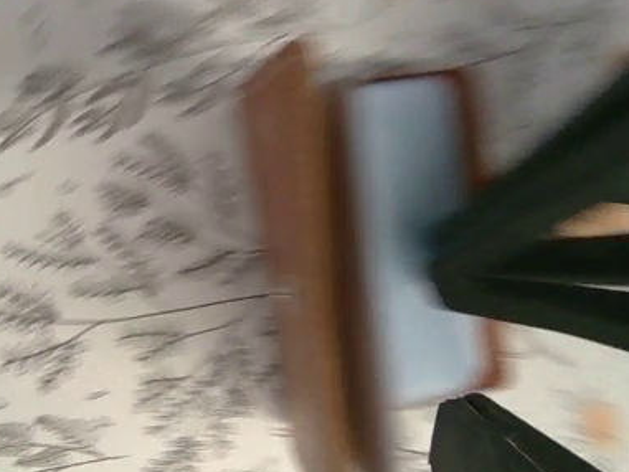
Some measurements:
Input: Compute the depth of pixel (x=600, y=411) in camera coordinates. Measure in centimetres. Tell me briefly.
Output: The depth of pixel (x=600, y=411) is 26.9 cm.
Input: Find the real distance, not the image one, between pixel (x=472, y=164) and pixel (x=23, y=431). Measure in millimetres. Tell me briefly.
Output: Taking depth into account, pixel (x=472, y=164) and pixel (x=23, y=431) are 160 mm apart.
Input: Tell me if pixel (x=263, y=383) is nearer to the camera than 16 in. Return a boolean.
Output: true
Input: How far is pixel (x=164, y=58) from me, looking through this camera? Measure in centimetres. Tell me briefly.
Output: From the lens, pixel (x=164, y=58) is about 20.5 cm away.
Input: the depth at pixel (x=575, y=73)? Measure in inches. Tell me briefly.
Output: The camera sees pixel (x=575, y=73) at a depth of 10.2 in.
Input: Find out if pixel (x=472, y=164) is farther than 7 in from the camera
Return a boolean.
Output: true
